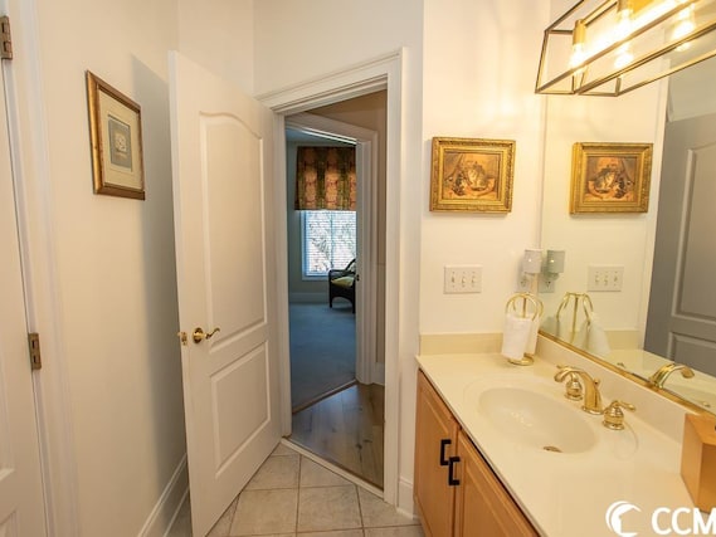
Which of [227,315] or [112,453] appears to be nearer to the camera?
[112,453]

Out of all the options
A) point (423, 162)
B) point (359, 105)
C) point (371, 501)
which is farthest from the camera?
point (359, 105)

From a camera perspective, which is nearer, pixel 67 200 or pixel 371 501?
pixel 67 200

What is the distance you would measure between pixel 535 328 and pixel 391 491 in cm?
107

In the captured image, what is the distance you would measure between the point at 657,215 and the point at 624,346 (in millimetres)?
421

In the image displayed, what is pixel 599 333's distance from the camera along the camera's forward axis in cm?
130

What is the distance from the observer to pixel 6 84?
2.84ft

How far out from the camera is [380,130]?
2.91m

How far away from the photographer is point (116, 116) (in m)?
1.26

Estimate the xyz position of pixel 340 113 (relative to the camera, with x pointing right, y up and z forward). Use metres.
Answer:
(-0.13, 1.16, 2.68)

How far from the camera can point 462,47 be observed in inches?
57.9

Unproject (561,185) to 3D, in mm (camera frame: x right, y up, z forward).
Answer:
(846, 346, 1509)

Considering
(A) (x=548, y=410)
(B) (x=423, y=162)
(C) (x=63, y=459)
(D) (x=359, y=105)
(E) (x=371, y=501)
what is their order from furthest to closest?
(D) (x=359, y=105) → (E) (x=371, y=501) → (B) (x=423, y=162) → (A) (x=548, y=410) → (C) (x=63, y=459)

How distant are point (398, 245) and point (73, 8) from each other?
137 cm

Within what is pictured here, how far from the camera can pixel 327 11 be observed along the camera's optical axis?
1.78 m

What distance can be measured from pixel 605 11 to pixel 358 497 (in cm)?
219

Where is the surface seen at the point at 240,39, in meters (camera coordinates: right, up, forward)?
(-0.65, 1.27, 1.99)

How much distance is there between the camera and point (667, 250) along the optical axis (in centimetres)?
104

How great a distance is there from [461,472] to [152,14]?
2.15 meters

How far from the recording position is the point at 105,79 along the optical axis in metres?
1.22

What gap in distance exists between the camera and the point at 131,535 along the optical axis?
135 centimetres

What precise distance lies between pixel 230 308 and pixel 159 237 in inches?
17.9

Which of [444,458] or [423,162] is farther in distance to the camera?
[423,162]
